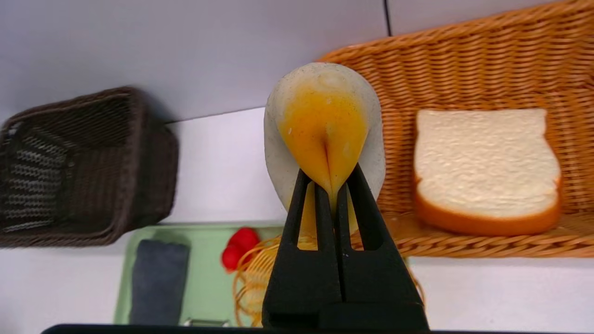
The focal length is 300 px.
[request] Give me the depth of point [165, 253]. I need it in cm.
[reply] ~36.7cm
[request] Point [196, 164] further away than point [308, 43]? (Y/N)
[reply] Y
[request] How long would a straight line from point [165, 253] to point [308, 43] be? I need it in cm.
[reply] ~29.3cm
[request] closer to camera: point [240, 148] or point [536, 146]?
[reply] point [536, 146]
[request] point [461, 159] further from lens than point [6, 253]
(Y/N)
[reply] N
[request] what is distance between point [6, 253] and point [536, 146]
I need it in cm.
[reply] ~80.7cm
